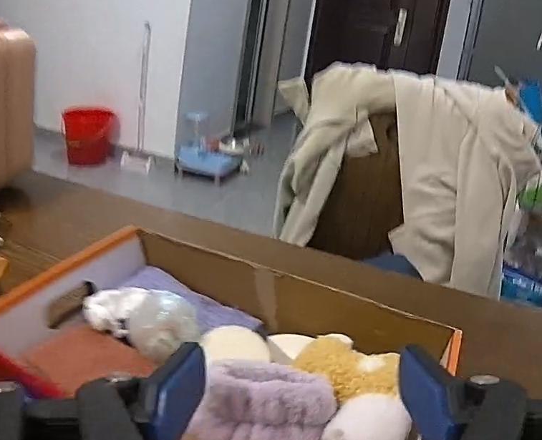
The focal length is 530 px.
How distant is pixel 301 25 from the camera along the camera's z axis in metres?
4.47

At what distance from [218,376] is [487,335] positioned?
0.34 m

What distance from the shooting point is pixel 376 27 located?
4.46 metres

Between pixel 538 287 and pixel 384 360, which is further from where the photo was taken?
pixel 538 287

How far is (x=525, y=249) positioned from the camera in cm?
191.4

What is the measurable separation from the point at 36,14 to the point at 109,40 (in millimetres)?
628

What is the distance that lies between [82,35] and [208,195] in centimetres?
129.2

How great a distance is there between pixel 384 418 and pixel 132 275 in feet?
0.91

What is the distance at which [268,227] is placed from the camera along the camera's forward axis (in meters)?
2.54

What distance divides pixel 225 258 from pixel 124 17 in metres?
2.73

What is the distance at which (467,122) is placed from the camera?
1.05 m

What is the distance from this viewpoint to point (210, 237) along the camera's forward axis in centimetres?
68.9

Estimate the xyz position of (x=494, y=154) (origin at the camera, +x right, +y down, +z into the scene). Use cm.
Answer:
(45.6, -13.5, 101.9)

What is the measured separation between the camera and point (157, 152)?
3.05 meters

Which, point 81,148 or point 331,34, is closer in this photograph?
point 81,148

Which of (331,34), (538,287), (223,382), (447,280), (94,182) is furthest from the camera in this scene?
(331,34)

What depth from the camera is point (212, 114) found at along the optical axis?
338.7cm

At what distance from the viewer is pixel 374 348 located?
0.46 metres

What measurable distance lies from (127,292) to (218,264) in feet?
0.30

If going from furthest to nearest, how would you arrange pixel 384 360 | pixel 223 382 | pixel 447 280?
pixel 447 280 > pixel 384 360 > pixel 223 382

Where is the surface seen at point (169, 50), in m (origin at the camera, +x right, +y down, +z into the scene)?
(-0.569, -0.936, 2.811)

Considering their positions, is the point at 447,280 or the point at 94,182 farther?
the point at 94,182

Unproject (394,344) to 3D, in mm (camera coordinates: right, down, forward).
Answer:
(108, 109, 449)
